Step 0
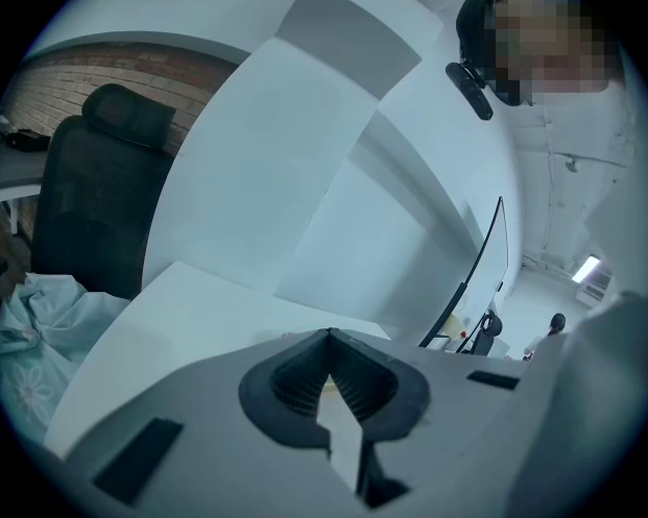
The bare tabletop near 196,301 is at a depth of 275 millimetres.
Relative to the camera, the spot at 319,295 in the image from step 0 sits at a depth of 739 millimetres.
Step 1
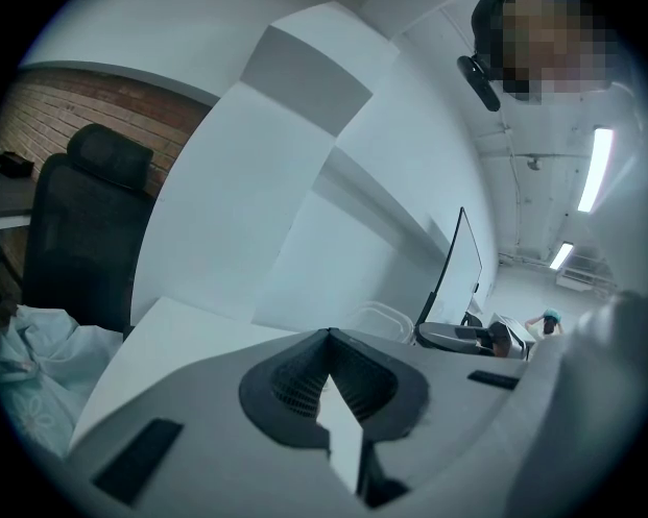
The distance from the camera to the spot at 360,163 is 571 millimetres.
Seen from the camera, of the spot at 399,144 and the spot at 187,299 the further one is the spot at 399,144.
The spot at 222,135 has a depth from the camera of 332 millimetres.
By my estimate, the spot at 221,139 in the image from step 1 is 334 millimetres from the camera.
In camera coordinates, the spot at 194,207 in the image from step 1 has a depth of 348 millimetres.
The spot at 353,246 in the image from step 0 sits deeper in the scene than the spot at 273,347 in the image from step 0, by 631 millimetres.
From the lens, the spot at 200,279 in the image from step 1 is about 392 millimetres away.
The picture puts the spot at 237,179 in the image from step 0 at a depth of 332 millimetres.
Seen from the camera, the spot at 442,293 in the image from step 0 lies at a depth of 1169 millimetres.
